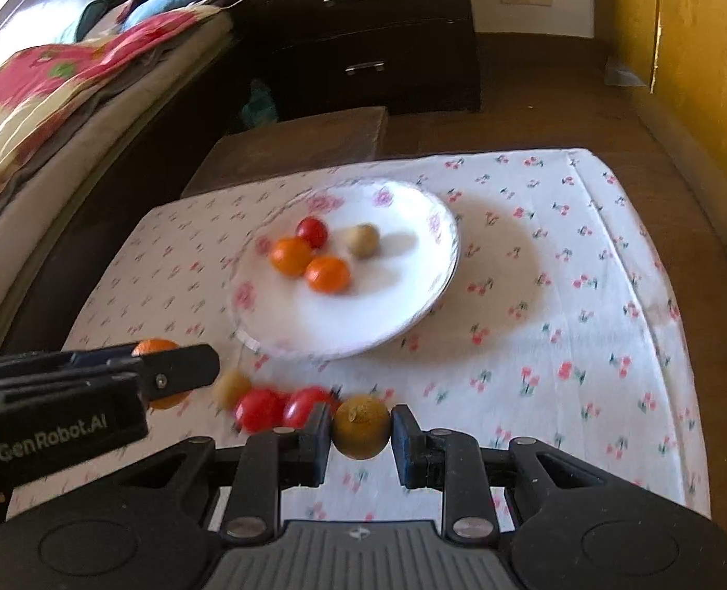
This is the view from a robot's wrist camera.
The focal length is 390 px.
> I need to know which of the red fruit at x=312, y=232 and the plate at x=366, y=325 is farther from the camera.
The red fruit.
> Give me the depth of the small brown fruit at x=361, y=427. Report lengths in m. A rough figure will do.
0.13 metres.
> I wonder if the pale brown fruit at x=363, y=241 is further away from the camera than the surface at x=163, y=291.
No.
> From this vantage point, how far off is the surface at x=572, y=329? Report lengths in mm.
233 millimetres.
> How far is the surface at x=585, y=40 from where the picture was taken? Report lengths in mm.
912 millimetres.
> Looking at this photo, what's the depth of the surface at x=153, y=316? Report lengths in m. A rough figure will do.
0.34 metres.
